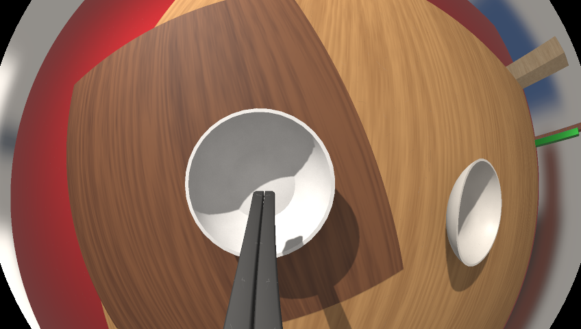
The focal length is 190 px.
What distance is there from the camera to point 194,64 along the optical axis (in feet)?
0.60

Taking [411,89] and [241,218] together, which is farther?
[411,89]

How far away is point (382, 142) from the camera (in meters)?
0.19

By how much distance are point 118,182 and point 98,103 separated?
13.4cm

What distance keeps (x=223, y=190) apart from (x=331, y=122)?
0.400ft

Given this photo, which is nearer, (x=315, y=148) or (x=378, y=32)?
(x=315, y=148)

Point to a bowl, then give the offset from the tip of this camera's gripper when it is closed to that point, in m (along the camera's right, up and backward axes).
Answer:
(260, 165), offset (-0.010, 0.018, -0.047)

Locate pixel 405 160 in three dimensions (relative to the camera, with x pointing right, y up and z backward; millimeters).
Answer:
(129, 5, -187)

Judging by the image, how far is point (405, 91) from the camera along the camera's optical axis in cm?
20.1

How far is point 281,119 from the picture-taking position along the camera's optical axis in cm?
14.8

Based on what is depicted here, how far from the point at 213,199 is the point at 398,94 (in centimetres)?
23.6

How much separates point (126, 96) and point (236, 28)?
0.553 ft

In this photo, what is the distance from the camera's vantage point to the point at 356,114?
188 mm

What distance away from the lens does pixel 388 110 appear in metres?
0.19

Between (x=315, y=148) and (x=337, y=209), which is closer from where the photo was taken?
(x=315, y=148)

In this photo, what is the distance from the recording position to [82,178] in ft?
0.49

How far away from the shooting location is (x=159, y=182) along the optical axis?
0.533ft

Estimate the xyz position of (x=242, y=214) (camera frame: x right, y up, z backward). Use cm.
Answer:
(-4.3, -4.5, -16.1)
